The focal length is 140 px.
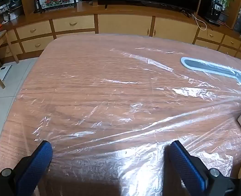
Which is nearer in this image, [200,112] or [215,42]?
[200,112]

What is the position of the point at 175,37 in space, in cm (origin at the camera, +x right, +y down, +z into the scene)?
(65.1, -70.5, 145.2)

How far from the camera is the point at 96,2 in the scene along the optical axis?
126.6cm

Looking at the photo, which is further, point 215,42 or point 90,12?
point 215,42

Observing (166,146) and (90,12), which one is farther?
(90,12)

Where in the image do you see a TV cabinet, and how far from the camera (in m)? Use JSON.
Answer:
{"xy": [125, 23], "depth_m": 1.302}

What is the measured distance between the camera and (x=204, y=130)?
125 mm

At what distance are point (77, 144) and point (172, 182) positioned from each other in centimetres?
8.6

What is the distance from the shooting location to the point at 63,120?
0.123m

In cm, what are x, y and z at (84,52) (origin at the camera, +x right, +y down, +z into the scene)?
(-5.1, -6.6, 19.0)

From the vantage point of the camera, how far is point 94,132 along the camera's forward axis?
11.8 cm

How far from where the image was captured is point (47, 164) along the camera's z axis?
91 mm

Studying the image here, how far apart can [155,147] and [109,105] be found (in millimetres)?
59

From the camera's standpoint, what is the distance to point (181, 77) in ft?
0.558

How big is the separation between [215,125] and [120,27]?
4.705 feet

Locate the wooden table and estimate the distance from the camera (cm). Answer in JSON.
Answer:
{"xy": [70, 64], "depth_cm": 17.2}

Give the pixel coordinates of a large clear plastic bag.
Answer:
(134, 101)

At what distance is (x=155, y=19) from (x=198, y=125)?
4.790ft

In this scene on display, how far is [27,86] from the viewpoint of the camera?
0.478ft

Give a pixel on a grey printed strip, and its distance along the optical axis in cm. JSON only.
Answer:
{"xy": [223, 70], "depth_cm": 19.4}

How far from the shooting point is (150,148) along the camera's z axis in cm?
11.2
